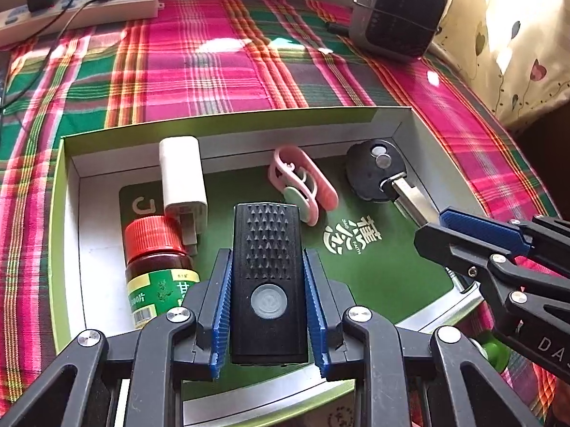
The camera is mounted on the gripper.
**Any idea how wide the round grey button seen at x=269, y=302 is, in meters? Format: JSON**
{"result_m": 0.013}

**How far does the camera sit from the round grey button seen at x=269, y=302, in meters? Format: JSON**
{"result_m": 0.102}

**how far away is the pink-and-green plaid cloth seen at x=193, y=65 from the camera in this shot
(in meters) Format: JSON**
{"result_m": 0.242}

